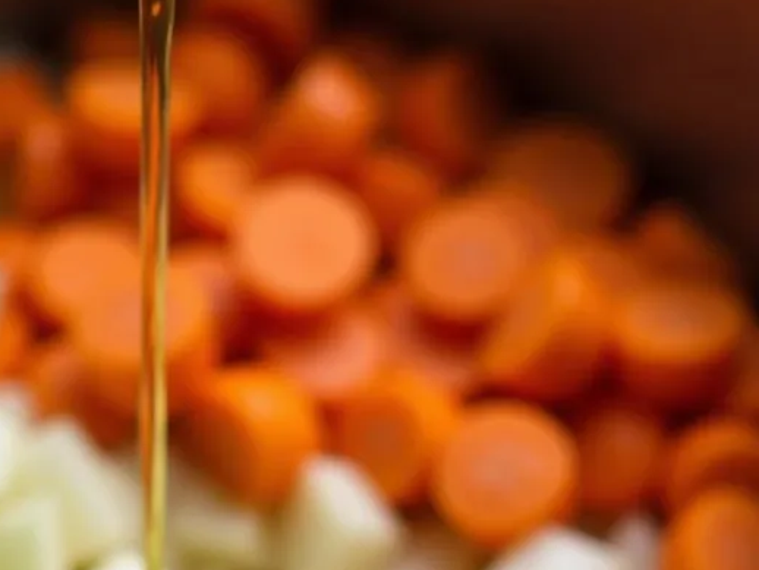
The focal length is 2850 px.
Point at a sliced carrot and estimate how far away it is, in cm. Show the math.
Pixel: (550, 336)
Endpoints: (517, 394), (583, 268)
Apparent span = sqrt((583 - 517)^2 + (394 - 268)^2) = 142 px
Real span ≈ 2.1 cm
Distance from the camera = focal length * real span / apparent span = 2850 * 2.1 / 142 = 42.1 cm
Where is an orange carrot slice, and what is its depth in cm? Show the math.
Pixel: (506, 474)
Endpoints: (450, 523), (561, 424)
Apparent span = sqrt((561 - 450)^2 + (523 - 424)^2) = 149 px
Real span ≈ 2.2 cm
Distance from the camera = focal length * real span / apparent span = 2850 * 2.2 / 149 = 42.1 cm
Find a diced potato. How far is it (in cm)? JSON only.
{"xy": [333, 534], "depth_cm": 41.6}
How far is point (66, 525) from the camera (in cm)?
41.6
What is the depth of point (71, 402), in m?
0.434
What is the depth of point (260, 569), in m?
0.425
